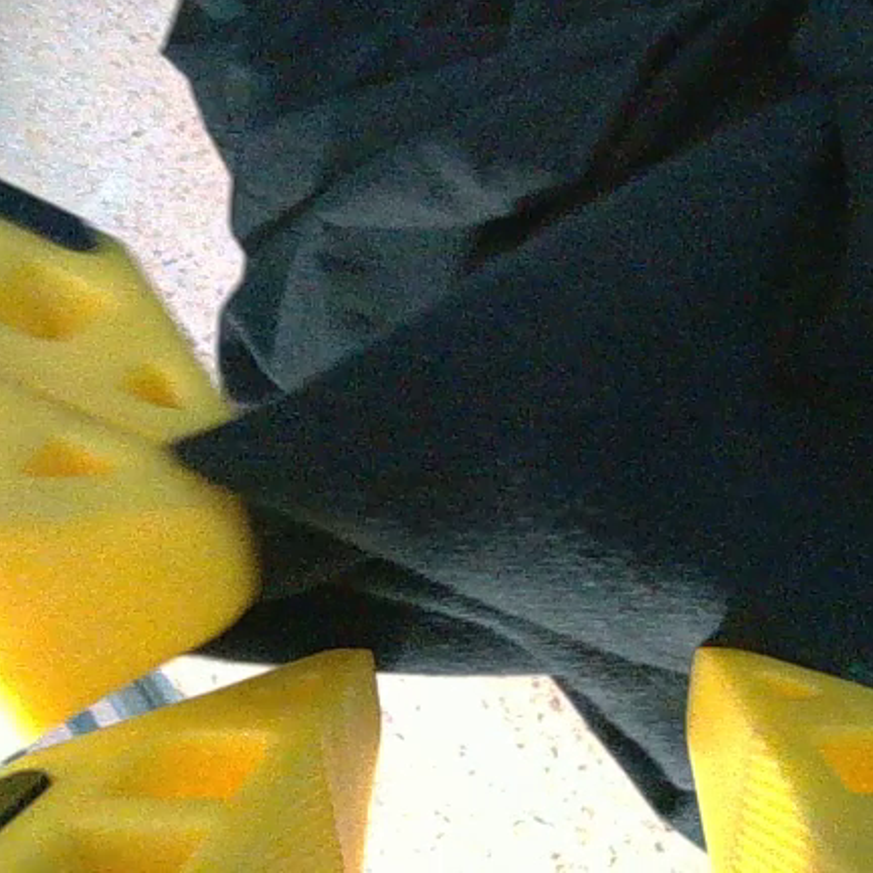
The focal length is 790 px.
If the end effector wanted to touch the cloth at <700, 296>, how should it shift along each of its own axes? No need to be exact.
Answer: The gripper should go 2 cm right, 4 cm up and 3 cm forward.
